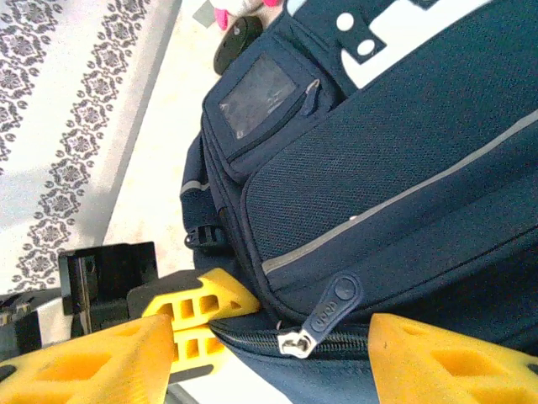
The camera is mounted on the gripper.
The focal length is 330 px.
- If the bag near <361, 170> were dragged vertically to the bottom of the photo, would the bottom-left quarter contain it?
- no
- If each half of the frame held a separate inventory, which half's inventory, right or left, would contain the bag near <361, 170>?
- right
